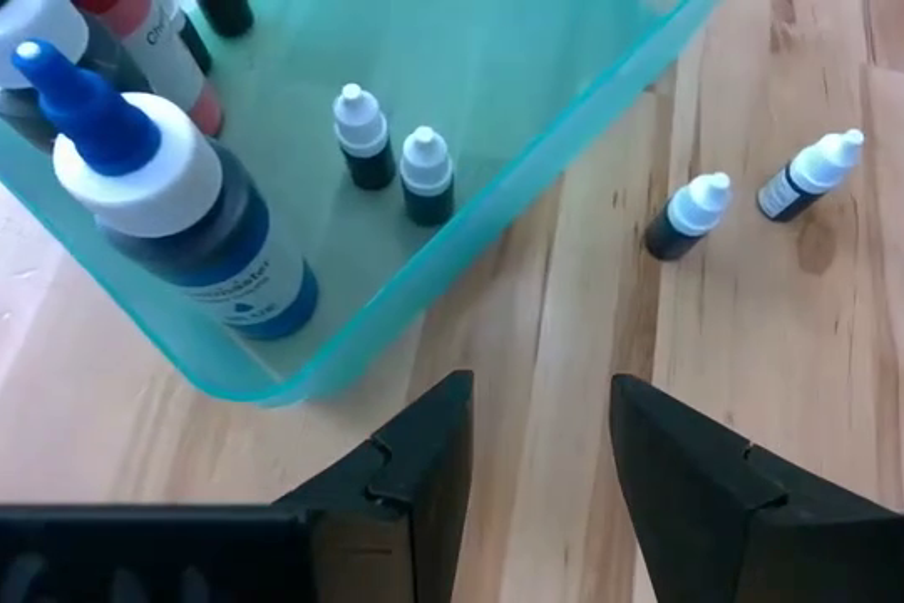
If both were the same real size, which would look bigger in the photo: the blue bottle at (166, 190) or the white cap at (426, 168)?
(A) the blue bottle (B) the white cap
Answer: A
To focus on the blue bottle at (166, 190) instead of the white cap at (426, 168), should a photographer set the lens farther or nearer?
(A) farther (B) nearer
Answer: B
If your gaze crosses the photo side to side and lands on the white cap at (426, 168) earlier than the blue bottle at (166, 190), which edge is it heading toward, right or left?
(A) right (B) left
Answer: B
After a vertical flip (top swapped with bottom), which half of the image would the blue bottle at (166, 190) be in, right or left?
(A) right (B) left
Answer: B
